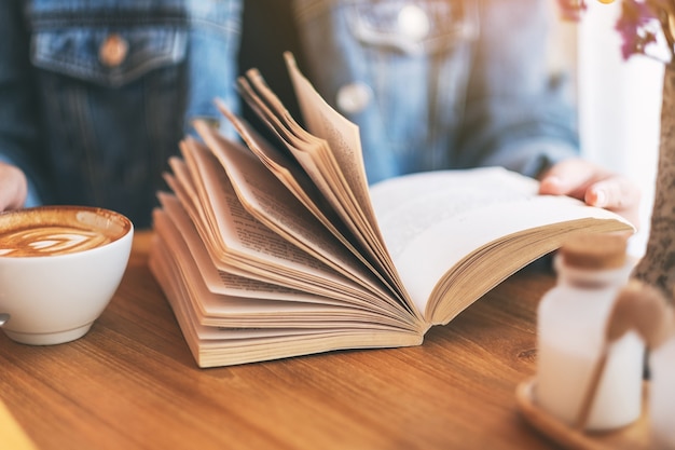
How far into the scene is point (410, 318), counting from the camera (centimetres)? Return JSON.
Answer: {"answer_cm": 52.5}
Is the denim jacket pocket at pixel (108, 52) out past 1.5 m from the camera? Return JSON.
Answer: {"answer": false}
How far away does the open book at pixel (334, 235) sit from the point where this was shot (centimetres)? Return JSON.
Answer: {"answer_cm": 53.4}
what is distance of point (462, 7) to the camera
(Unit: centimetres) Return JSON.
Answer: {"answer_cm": 92.2}
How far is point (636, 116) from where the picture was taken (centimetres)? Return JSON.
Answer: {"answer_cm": 82.7}
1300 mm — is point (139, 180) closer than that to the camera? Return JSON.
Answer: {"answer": true}
